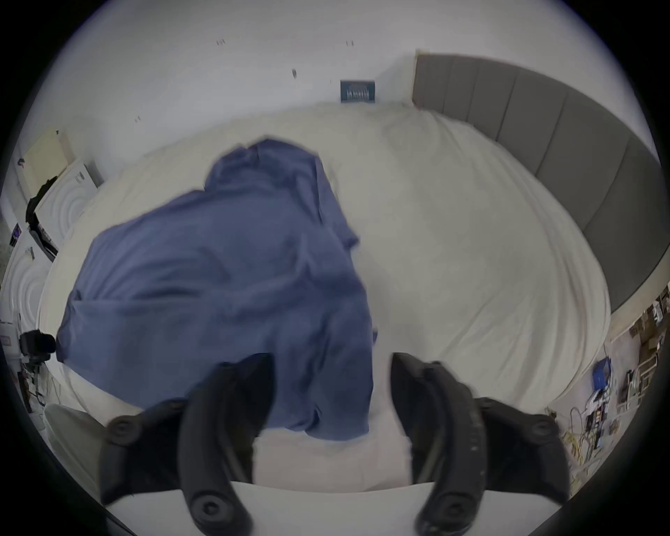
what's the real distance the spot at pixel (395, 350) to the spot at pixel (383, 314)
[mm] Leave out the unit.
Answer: 33
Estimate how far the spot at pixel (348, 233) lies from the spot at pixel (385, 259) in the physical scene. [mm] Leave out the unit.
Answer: 47
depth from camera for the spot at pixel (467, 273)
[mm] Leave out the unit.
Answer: 184
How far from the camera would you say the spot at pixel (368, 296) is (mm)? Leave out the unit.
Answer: 177
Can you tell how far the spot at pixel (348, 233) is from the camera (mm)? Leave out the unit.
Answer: 208
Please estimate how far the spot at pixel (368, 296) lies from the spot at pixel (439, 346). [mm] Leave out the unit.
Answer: 80
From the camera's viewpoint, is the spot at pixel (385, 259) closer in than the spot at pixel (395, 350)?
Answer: No
